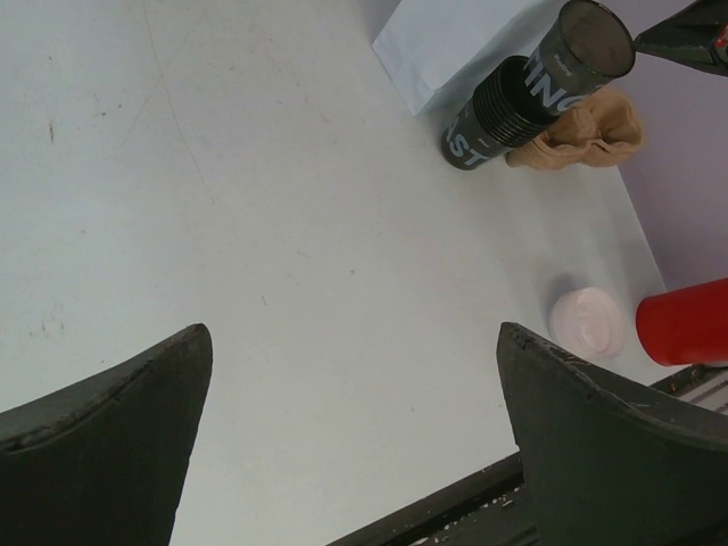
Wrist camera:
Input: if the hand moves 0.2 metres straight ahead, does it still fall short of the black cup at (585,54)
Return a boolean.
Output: True
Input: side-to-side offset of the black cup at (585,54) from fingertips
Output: Right 21.3 centimetres.
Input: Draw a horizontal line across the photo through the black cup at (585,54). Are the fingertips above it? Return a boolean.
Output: False.
